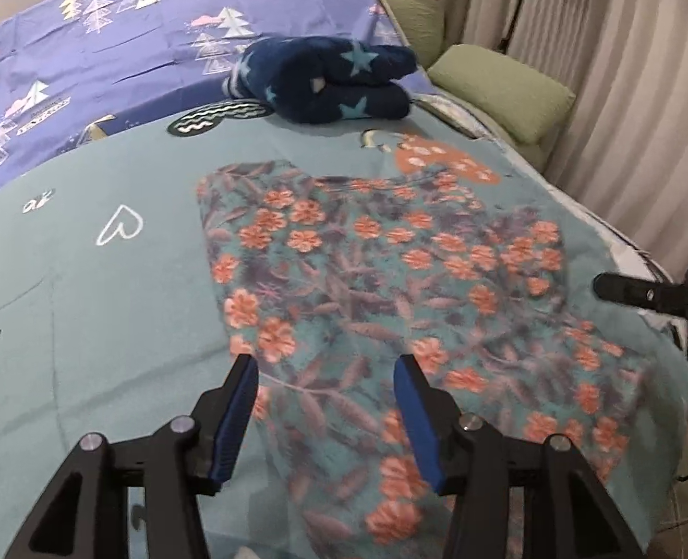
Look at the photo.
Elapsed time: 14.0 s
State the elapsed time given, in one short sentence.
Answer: The elapsed time is 14.0 s.
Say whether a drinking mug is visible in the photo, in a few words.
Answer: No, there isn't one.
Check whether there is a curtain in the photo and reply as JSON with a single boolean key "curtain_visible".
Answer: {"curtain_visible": true}
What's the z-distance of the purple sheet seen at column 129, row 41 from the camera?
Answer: 521 mm
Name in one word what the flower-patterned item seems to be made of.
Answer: Fabric
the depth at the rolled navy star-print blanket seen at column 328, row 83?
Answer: 334 mm
